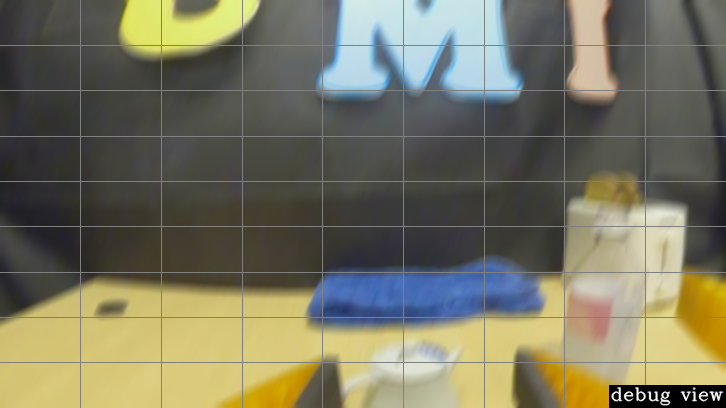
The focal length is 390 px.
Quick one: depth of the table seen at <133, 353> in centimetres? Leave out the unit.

38.5

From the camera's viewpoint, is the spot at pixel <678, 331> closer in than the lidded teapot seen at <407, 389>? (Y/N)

N

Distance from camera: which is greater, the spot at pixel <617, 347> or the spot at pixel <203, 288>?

spot at pixel <203, 288>

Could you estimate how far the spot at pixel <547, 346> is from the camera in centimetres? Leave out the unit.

40.1

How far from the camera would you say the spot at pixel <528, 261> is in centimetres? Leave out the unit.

69.0

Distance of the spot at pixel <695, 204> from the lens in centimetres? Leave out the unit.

62.6

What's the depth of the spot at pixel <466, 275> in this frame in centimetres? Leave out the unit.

64.0

